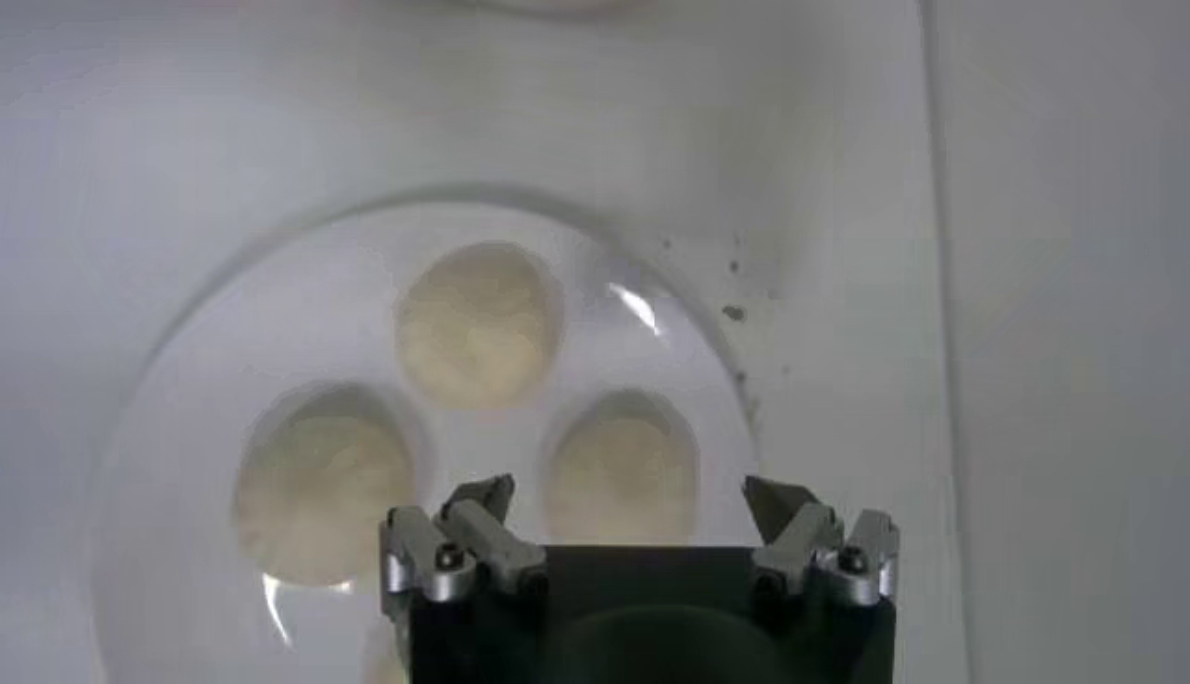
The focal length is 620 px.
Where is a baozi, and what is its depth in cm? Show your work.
Pixel: (480, 328)
Opposite edges: (402, 367), (549, 294)
Size in pixels = √((549 - 402)² + (367 - 294)²) = 164 px
Actual size ≈ 8.5 cm
Distance from the camera = focal length × actual size / size in pixels = 620 × 8.5 / 164 = 32.1 cm
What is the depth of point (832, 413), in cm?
37.2
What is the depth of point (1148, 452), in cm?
41.3
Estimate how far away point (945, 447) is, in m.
0.387
